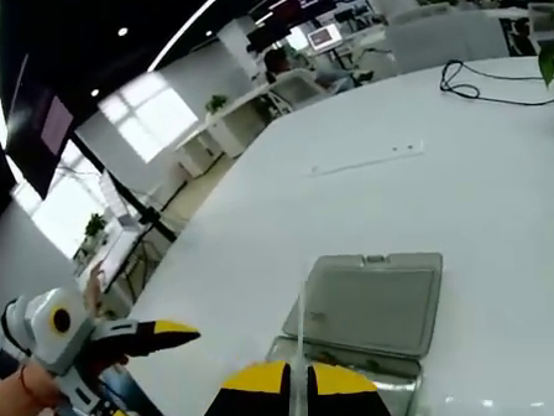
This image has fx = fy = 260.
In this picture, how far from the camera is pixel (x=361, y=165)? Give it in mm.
The distance from the camera to pixel (x=361, y=165) is 510 millimeters.
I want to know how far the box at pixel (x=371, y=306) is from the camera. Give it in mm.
The box at pixel (x=371, y=306) has a depth from the camera of 247 millimeters.
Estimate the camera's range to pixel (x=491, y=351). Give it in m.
Pixel (x=491, y=351) has a depth from the camera of 0.150 meters.
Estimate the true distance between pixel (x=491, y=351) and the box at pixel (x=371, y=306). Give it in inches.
distance from pixel (x=491, y=351) to the box at pixel (x=371, y=306) is roughly 5.4 inches
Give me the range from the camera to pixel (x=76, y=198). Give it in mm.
Pixel (x=76, y=198) lies at roughly 3683 millimeters from the camera.
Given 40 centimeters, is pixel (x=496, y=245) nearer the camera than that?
Yes
